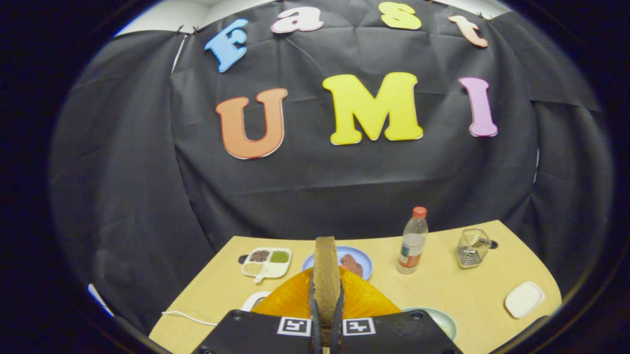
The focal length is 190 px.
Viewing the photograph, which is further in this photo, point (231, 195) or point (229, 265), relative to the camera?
point (231, 195)

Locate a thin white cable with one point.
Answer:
[188, 317]

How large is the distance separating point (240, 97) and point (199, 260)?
0.901 metres

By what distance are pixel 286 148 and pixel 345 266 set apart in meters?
0.540

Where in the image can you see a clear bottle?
(413, 242)

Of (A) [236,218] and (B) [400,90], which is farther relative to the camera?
(A) [236,218]

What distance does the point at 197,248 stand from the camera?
745mm

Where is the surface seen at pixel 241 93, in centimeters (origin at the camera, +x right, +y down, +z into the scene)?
(-32.8, -41.8, 71.8)

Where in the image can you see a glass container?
[472,248]

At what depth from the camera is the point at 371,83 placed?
0.628 metres

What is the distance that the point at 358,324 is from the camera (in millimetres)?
57

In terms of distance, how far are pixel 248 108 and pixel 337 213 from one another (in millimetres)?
639

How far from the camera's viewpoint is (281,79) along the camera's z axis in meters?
0.685

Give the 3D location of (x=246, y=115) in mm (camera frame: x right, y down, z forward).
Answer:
(-292, -298, 736)

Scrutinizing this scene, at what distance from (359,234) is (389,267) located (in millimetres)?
320

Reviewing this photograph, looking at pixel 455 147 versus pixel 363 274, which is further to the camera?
pixel 455 147

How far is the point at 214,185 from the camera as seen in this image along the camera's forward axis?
2.586 feet

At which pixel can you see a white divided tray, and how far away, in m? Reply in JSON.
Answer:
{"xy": [266, 263], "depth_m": 0.550}

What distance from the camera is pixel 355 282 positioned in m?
0.107

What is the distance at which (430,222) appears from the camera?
71.9cm

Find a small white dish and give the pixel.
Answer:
[524,299]

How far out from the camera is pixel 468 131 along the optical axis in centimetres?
57.6

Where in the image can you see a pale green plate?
(445, 321)
